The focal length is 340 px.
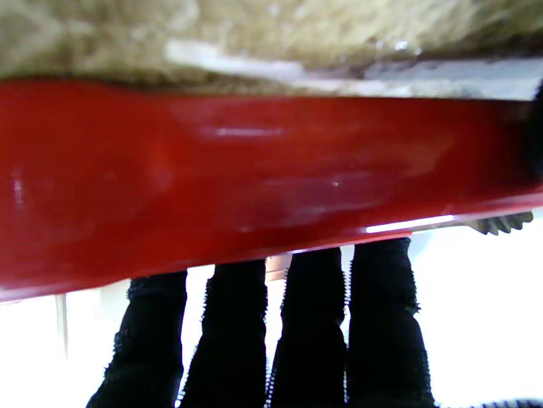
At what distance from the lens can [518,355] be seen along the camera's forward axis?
51.8 cm

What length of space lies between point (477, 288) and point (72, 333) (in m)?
0.789

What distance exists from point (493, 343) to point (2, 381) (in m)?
0.984

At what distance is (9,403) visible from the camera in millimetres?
759

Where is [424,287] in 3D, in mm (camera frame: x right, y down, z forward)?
(268, 146, 574)

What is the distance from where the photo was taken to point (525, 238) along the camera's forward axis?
54.3 centimetres

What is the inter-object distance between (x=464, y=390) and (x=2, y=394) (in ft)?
3.041

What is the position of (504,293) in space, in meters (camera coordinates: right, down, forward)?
(0.392, 0.151, 0.538)

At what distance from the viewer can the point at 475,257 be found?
0.557 metres

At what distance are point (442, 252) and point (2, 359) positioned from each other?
936 mm

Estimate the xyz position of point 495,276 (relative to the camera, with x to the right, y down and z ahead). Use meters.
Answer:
(0.380, 0.123, 0.545)

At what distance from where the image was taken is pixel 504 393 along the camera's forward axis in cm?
51.9

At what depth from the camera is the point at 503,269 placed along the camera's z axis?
1.785ft

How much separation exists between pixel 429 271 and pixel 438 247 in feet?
0.147

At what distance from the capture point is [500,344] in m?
0.529

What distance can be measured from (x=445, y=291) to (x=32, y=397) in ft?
2.792

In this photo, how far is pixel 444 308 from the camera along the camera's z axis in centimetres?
56.0

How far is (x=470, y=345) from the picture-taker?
54.2 centimetres
